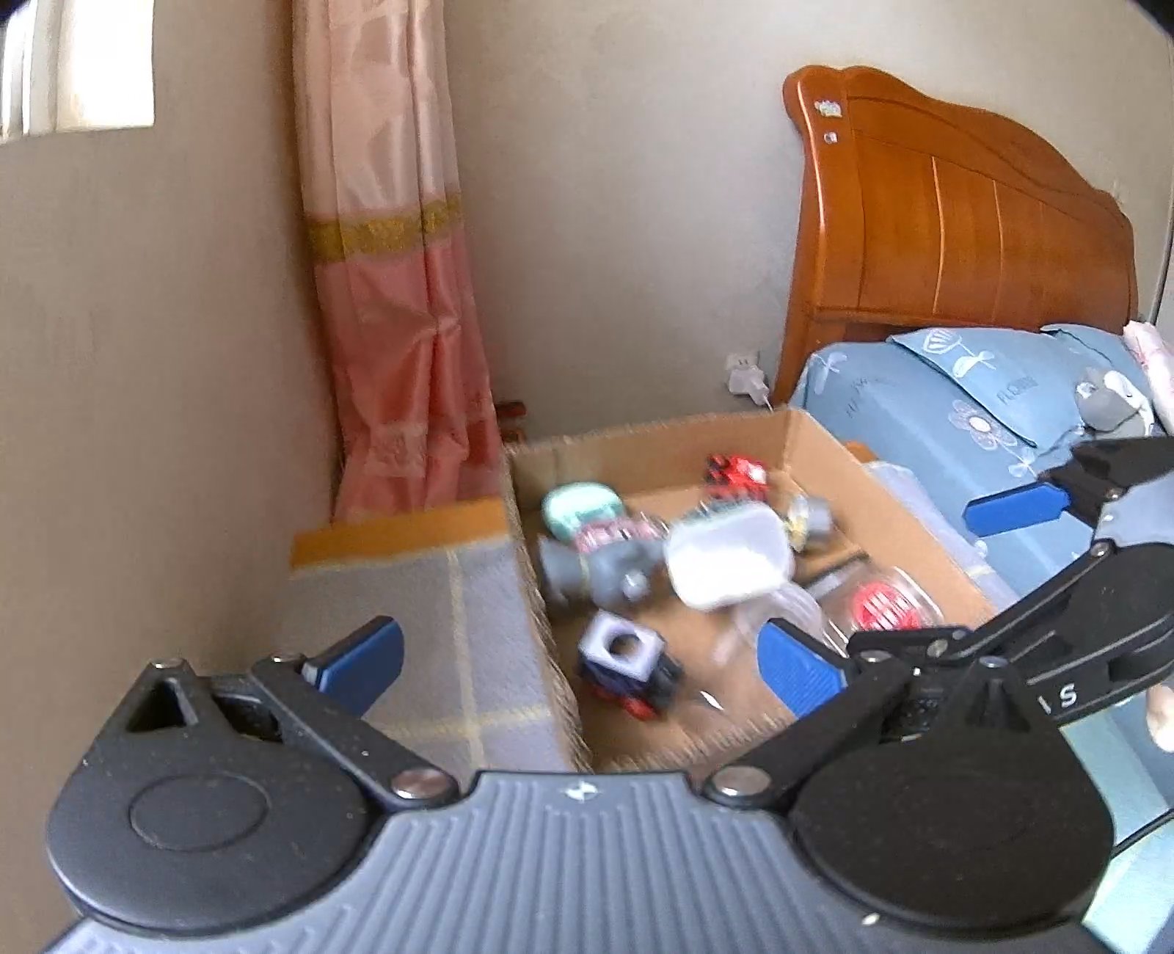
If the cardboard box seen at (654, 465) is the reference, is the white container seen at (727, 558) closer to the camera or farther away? Closer.
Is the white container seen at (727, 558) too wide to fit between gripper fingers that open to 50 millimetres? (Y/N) Y.
